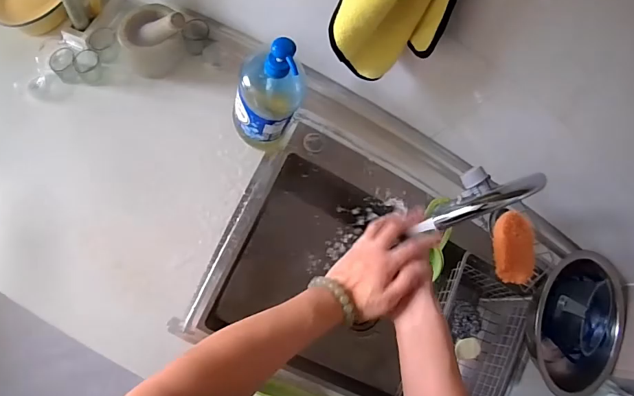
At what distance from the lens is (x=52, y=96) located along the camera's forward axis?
64.9cm

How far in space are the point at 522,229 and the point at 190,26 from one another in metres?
0.667

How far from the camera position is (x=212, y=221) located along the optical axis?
0.693m

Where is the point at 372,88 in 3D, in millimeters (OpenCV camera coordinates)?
(95, -189, 706)

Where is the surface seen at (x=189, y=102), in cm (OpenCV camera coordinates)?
(-22.6, -17.5, 72.6)

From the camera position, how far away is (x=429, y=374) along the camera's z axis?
1.433 feet

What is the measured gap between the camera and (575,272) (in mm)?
819

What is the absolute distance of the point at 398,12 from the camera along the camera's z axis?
0.465 m

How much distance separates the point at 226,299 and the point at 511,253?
56.7 centimetres

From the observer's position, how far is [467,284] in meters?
0.858

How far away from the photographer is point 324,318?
1.468ft

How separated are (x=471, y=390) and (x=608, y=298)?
1.215 ft

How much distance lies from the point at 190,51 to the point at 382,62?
0.360 m

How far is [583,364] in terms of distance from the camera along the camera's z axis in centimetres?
72.1

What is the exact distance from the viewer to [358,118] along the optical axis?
76.3 cm

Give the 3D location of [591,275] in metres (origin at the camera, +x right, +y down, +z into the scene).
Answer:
(0.635, 0.159, 0.815)

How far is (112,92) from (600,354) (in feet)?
3.705
